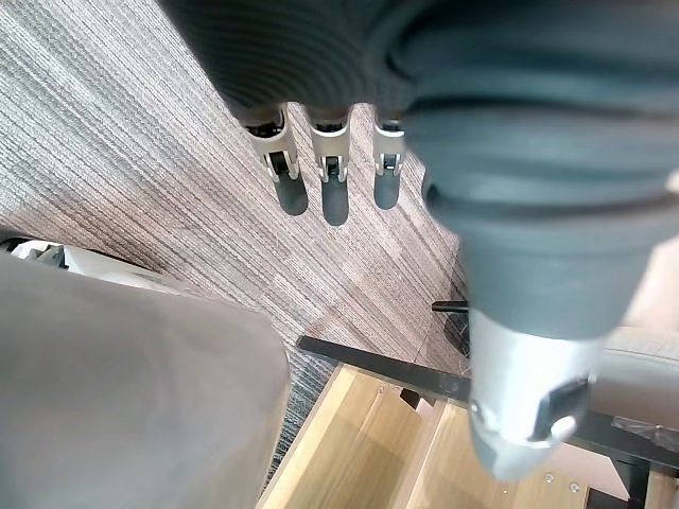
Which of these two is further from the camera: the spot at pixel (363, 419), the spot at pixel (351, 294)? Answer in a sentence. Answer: As for the spot at pixel (363, 419) and the spot at pixel (351, 294), the farther away is the spot at pixel (351, 294).
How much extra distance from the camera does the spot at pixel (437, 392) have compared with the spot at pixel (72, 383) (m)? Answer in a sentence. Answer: Measured from the camera, the spot at pixel (437, 392) sits behind the spot at pixel (72, 383) by 0.206 meters.
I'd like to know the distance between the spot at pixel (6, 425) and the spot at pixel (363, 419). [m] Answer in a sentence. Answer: A straight line from the spot at pixel (6, 425) to the spot at pixel (363, 419) would be 0.430 meters long.
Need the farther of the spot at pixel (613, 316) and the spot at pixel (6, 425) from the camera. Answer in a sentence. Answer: Comparing the spot at pixel (613, 316) with the spot at pixel (6, 425), the object at greater depth is the spot at pixel (6, 425).
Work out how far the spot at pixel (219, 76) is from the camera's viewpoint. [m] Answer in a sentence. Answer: From where the picture was taken, the spot at pixel (219, 76) is about 0.068 meters away.
